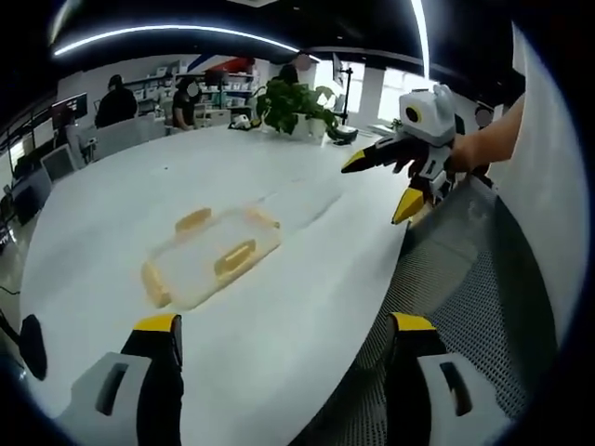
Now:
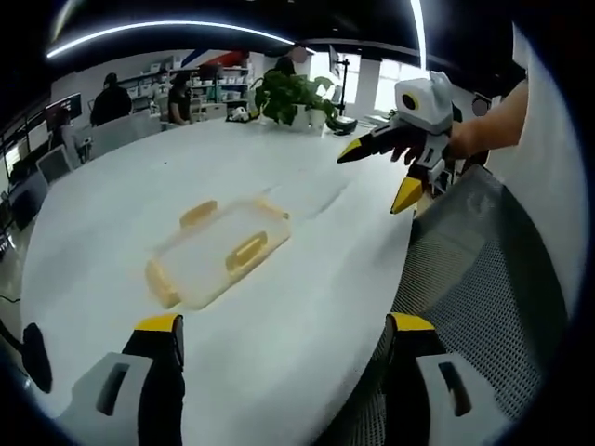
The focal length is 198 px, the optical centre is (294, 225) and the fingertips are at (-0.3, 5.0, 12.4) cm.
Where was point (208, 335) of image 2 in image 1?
[202, 337]
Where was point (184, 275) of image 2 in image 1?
[177, 278]
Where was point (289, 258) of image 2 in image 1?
[277, 266]
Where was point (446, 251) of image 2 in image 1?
[438, 260]
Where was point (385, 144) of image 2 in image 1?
[388, 156]
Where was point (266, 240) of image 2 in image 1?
[254, 247]
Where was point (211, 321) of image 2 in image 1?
[204, 323]
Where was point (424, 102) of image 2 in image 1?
[427, 115]
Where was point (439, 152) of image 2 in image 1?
[441, 164]
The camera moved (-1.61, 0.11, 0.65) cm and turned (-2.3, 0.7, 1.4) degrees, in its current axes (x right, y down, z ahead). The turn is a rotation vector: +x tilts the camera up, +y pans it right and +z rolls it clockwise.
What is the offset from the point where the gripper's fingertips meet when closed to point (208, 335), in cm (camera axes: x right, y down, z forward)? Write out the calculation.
In image 1: (202, 337)
Lens distortion: too large to triangulate
Depth by eye ≈ 14.9 cm
Right of the camera ≈ -7.9 cm
Down from the camera ≈ 10.2 cm
From the fingertips = (right, down, depth) - fingertips = (-7.9, 10.2, 14.9) - (-0.3, 5.0, 12.4) = (-7.6, 5.2, 2.5) cm
Between the fingers? no
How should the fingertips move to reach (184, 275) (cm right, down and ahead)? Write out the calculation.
In image 1: (177, 278)
Lens distortion: too large to triangulate
Depth by eye ≈ 19.7 cm
Right of the camera ≈ -12.6 cm
Down from the camera ≈ 5.7 cm
From the fingertips = (right, down, depth) - fingertips = (-12.6, 5.7, 19.7) - (-0.3, 5.0, 12.4) = (-12.3, 0.7, 7.3) cm
Between the fingers? no
